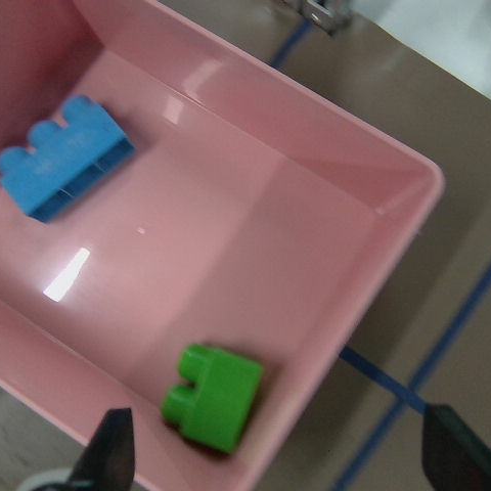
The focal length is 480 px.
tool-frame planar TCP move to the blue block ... 156 mm left, 85 mm up
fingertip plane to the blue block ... 199 mm
